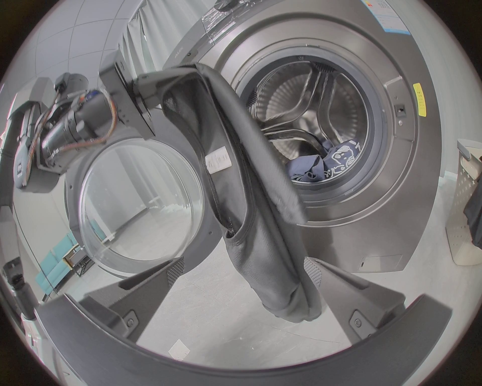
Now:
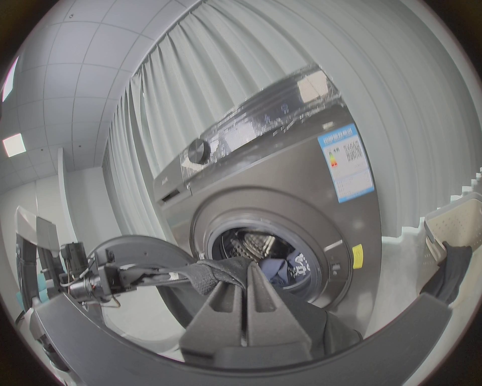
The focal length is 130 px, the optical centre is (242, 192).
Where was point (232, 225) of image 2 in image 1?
[270, 60]
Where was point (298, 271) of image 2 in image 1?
[335, 171]
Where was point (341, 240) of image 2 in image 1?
[400, 76]
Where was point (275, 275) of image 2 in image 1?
[307, 172]
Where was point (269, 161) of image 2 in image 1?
out of view
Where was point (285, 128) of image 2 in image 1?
out of view
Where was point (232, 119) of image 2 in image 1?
out of view
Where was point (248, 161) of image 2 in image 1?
out of view
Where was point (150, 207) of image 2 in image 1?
hidden
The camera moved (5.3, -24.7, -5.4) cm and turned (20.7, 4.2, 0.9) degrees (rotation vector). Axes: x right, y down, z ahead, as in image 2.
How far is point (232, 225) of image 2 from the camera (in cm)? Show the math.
Same point in image 1: (270, 60)
Lens distortion: too large to triangulate
Depth by eye: about 30.6 cm
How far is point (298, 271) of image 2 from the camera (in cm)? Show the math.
Same point in image 1: (335, 171)
Lens distortion: too large to triangulate
Depth by eye: about 44.8 cm
